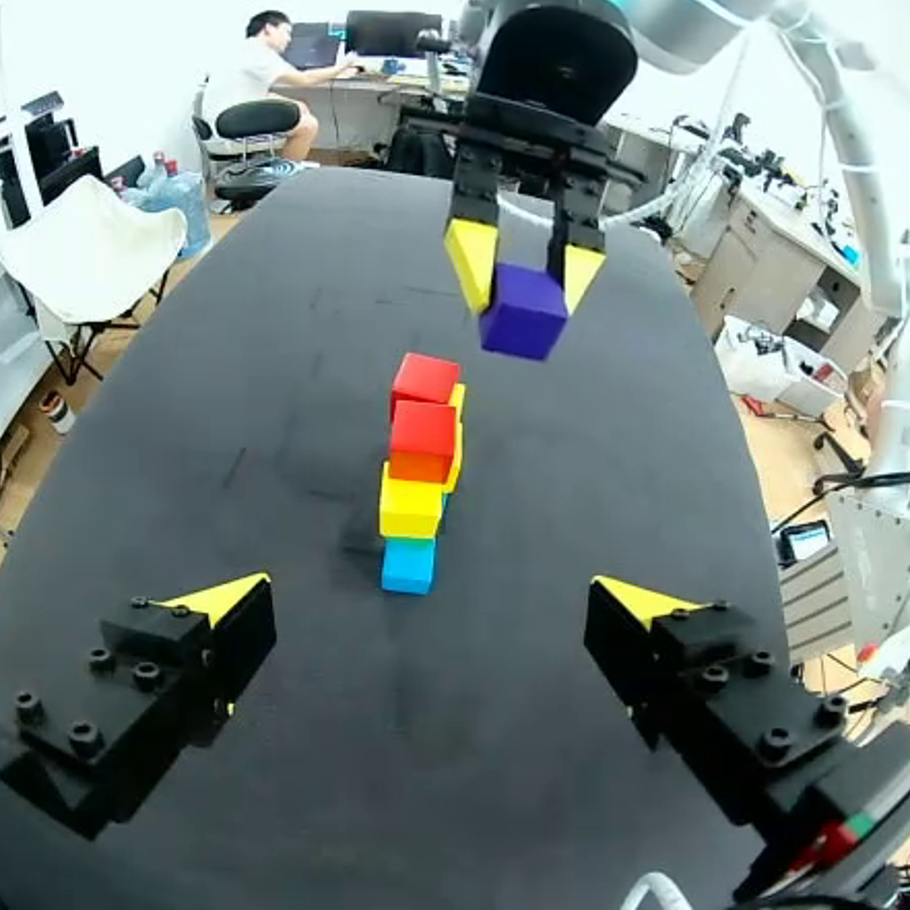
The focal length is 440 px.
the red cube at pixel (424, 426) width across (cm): 3.0
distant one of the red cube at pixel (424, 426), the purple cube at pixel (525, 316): red cube
